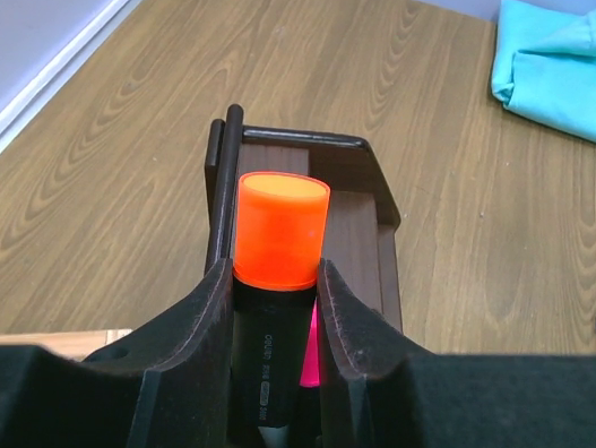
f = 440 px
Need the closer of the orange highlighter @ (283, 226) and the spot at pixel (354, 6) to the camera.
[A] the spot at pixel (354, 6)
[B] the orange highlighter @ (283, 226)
[B]

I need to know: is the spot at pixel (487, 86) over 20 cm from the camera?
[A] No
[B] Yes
[B]

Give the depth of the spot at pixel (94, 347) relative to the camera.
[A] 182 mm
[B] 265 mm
[B]

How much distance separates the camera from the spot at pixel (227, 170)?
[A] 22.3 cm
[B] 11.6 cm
[A]

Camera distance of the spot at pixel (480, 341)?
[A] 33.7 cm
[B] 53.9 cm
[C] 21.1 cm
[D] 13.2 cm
[A]

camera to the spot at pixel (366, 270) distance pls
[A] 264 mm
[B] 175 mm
[A]

